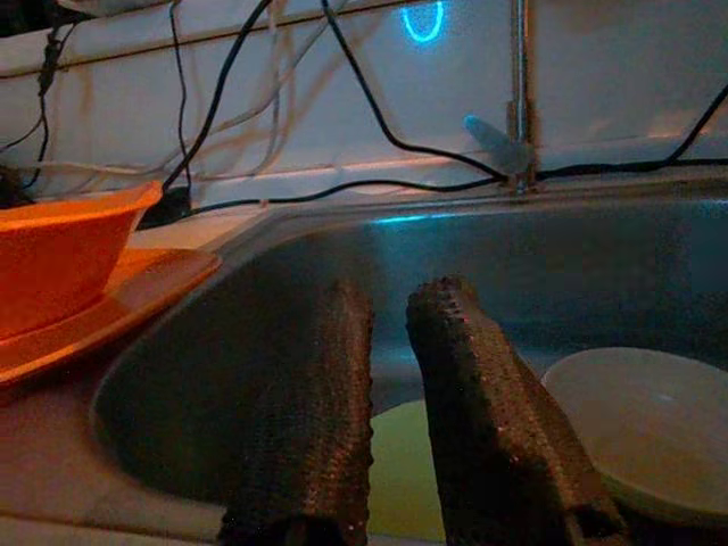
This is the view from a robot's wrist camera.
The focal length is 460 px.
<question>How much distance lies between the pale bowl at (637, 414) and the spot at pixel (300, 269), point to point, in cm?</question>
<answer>30.0 cm</answer>
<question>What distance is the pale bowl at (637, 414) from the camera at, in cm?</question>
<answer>34.4 cm</answer>
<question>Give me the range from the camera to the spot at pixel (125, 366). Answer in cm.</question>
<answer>22.7 cm</answer>
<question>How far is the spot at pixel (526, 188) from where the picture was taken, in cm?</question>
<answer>44.9 cm</answer>
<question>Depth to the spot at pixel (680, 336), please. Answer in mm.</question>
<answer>407 mm</answer>
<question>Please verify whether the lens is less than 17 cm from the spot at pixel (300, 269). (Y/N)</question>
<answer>N</answer>
